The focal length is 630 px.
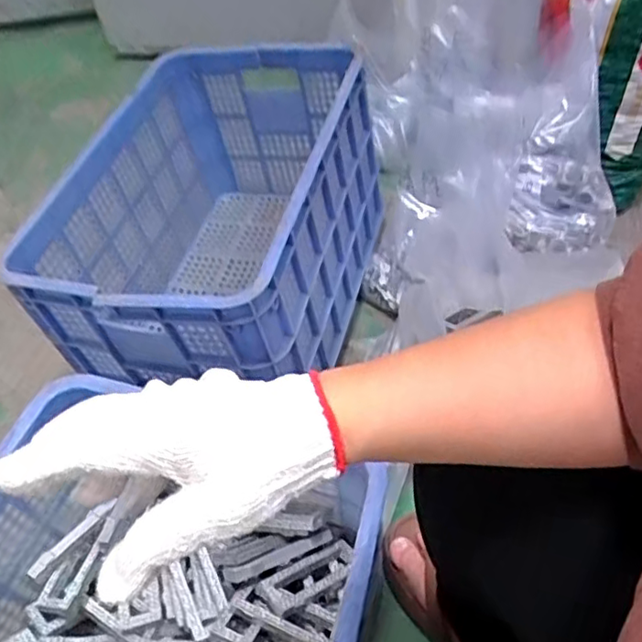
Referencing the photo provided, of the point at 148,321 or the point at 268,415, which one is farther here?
the point at 148,321

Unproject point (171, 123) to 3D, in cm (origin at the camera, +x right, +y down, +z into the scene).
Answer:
(-23.2, -30.8, 100.6)

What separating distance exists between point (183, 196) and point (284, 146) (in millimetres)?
188

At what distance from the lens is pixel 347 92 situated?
81.7 centimetres

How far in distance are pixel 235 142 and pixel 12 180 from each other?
1.603 ft

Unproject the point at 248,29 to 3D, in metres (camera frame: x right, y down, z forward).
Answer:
(-0.149, -0.601, 1.339)

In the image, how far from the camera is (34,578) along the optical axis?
0.64m

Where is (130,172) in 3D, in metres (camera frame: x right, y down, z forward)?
(-0.278, -0.216, 0.941)

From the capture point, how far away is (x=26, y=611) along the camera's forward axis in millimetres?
641

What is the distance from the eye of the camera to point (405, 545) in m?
0.72

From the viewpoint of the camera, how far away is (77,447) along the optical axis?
0.959 ft

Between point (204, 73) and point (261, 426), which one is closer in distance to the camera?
point (261, 426)

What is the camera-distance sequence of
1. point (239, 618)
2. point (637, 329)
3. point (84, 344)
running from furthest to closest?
point (84, 344), point (239, 618), point (637, 329)

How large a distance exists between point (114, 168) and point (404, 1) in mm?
546

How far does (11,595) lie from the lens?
0.62 m

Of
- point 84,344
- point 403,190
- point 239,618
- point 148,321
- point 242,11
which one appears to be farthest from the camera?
point 242,11

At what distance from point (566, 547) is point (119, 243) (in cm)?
74.9

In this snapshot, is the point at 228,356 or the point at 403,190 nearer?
the point at 228,356

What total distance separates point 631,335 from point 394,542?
20.05 inches

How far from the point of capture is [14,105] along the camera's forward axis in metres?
1.42

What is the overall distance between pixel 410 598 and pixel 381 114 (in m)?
0.83

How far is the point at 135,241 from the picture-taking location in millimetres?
966

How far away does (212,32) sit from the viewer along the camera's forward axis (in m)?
1.40
